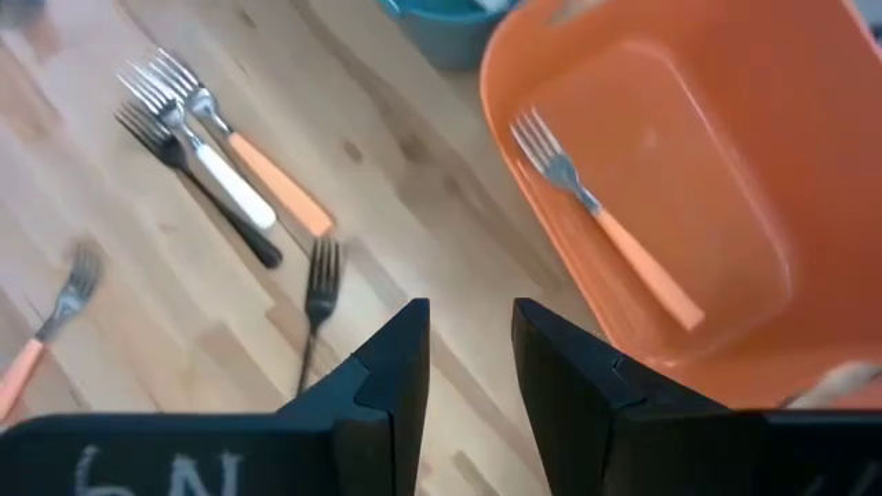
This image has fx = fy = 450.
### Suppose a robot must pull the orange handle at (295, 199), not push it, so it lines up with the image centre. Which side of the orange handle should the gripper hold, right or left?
Right.

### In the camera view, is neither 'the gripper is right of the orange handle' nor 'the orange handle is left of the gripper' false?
Yes.

